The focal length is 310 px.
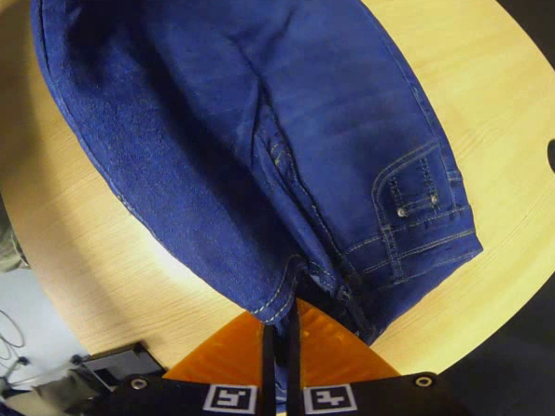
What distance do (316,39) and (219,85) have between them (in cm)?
8.7

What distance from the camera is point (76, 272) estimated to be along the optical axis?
20.4 centimetres

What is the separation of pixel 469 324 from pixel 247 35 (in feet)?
1.153

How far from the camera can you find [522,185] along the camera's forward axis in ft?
0.776

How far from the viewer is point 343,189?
0.184m

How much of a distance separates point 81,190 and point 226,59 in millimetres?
163

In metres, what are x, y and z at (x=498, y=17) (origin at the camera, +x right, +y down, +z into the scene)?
(0.316, -0.290, 0.244)

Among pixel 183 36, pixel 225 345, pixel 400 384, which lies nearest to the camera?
pixel 400 384

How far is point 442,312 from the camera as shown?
0.229 m

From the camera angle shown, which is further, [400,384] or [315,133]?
[315,133]

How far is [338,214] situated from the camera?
0.600 ft

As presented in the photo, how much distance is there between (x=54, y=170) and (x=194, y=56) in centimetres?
16.2

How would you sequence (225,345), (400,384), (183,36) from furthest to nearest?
(183,36) → (225,345) → (400,384)

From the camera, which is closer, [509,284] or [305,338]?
[305,338]

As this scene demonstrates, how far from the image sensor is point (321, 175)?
182 millimetres

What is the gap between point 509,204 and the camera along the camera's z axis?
23.5 centimetres

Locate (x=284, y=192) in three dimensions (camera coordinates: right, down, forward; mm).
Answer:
(4, -10, 176)

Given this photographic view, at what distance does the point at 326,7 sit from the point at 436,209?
20.0 centimetres

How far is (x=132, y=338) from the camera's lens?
203 mm

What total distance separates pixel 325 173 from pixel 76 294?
229 millimetres

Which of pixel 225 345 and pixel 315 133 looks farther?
pixel 315 133

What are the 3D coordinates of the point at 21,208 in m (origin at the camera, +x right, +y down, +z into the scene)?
(-0.234, 0.009, 0.200)

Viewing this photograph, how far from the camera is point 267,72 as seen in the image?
187mm
